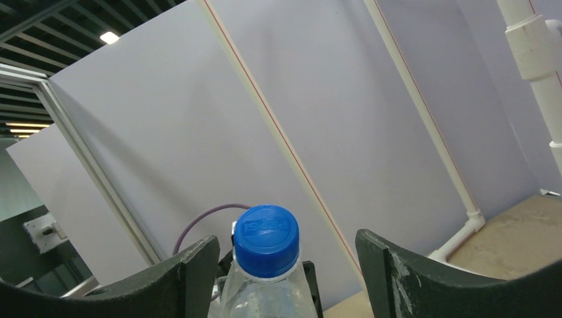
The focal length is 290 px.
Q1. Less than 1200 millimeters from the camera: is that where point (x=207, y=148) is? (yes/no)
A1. Yes.

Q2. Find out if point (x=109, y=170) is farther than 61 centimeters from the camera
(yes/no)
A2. Yes.

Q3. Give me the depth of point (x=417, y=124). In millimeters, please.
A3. Around 774 millimeters.

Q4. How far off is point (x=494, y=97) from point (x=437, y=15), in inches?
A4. Around 10.6 inches.

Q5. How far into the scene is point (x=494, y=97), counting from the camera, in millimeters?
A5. Around 770 millimeters.

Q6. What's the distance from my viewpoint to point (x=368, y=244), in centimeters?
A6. Around 12.2 centimeters.

